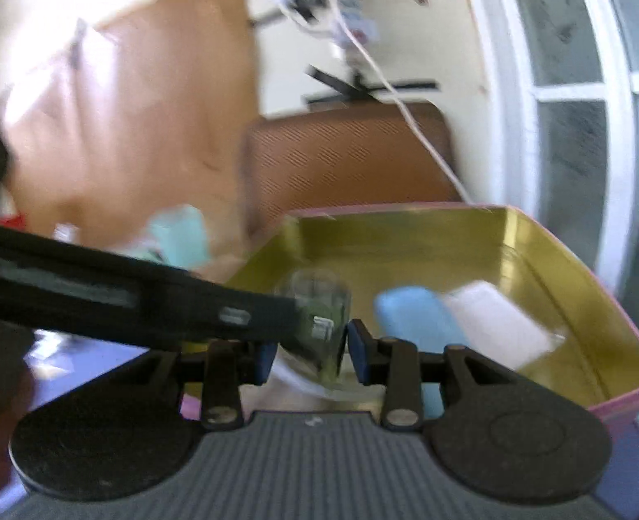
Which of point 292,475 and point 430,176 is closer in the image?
point 292,475

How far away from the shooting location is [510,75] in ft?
1.267

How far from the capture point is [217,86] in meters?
0.447

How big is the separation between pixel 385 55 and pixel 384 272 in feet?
1.211

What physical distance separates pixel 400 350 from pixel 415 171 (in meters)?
0.450

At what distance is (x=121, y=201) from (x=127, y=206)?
0.058 ft

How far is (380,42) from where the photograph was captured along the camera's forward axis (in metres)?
0.422

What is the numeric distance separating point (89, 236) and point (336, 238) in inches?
23.04

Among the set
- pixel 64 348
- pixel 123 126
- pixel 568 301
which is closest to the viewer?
pixel 568 301

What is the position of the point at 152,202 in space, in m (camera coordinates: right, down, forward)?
(-0.332, -0.113, 0.537)

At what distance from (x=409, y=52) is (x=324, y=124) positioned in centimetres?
20.9

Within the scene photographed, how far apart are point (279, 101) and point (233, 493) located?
1.743 ft

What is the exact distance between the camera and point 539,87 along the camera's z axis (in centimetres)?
34.3

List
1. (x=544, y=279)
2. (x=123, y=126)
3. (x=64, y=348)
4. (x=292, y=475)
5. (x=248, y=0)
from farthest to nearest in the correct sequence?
1. (x=123, y=126)
2. (x=248, y=0)
3. (x=64, y=348)
4. (x=544, y=279)
5. (x=292, y=475)

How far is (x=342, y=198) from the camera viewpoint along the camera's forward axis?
1.633 feet

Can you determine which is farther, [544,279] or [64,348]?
[64,348]

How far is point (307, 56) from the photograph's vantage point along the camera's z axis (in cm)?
43.4

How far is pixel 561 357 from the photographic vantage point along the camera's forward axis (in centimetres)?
17.9

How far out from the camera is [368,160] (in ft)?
1.558

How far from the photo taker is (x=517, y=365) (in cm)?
18.5

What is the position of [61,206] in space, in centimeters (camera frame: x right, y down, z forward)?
(-62.8, -12.7, 53.9)

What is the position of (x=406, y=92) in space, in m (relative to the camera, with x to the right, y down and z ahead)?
(0.152, -0.286, 0.457)

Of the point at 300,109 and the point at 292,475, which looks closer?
the point at 292,475
